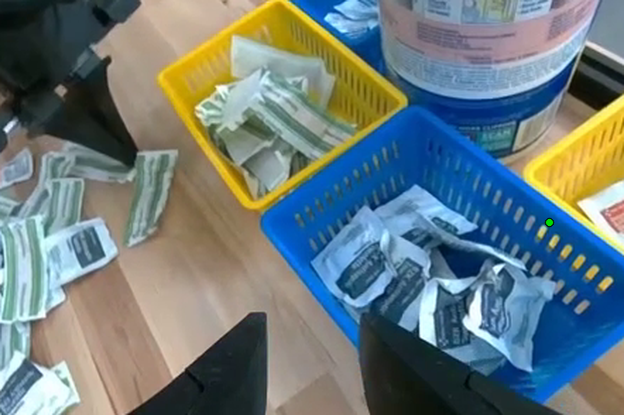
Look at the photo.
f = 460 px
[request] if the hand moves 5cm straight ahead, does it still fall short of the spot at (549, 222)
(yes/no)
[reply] Yes.
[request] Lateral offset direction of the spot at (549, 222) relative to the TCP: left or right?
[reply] Right.
